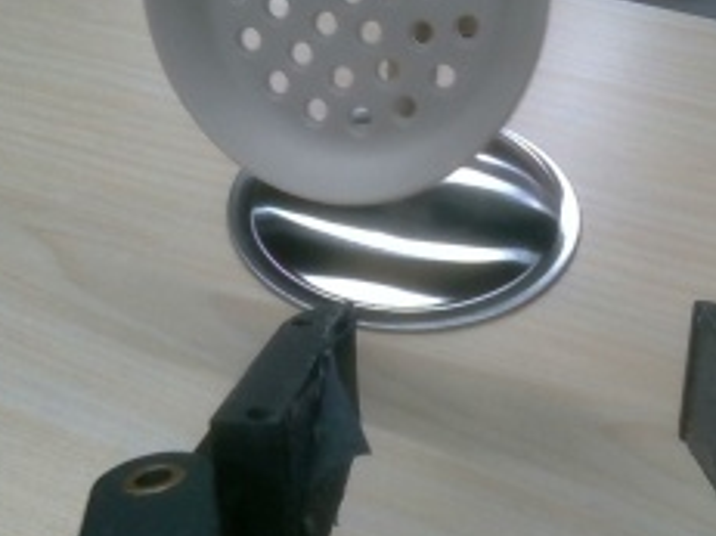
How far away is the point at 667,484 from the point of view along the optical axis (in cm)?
19.4

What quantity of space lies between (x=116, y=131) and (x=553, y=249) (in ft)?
0.684

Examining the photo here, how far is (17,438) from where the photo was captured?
221mm

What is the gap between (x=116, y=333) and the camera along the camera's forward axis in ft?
0.816

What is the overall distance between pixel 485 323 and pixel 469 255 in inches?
1.24

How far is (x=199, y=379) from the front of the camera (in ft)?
0.760

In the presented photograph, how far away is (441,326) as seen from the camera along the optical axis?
24.1 centimetres

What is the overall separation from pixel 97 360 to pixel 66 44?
0.735ft

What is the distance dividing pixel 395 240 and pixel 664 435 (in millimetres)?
124

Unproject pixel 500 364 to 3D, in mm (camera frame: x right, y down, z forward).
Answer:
(50, 34, 231)

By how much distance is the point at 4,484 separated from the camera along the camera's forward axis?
0.690 feet

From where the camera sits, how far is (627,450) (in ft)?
0.668

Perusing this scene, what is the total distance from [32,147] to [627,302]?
10.53 inches

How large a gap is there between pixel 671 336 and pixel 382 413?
0.364 feet

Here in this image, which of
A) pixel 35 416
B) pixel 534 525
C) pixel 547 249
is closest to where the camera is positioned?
pixel 534 525

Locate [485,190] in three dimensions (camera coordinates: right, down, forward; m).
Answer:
(0.055, -0.033, 0.288)

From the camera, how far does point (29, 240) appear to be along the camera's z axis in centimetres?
28.5

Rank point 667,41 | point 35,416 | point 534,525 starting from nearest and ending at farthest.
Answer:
point 534,525 < point 35,416 < point 667,41

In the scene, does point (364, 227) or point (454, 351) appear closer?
point (454, 351)

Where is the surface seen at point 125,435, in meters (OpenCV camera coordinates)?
(-0.071, 0.052, 0.219)

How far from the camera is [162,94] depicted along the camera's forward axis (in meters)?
0.357

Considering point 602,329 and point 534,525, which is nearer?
point 534,525

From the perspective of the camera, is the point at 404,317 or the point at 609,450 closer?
the point at 609,450
